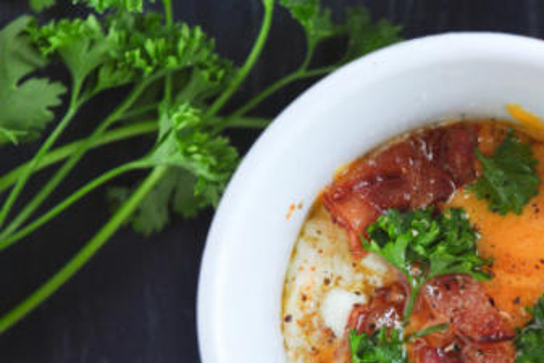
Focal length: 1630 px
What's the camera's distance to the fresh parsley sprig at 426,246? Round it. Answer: About 31 centimeters
